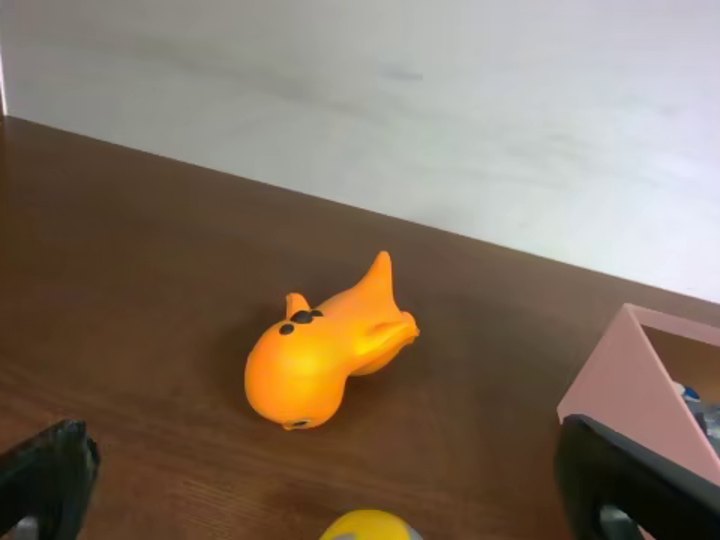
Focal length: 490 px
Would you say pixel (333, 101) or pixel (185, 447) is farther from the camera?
Pixel (333, 101).

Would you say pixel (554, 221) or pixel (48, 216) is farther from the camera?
Pixel (554, 221).

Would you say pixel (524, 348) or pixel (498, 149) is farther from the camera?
Pixel (498, 149).

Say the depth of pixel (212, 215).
Approx. 52.4 centimetres.

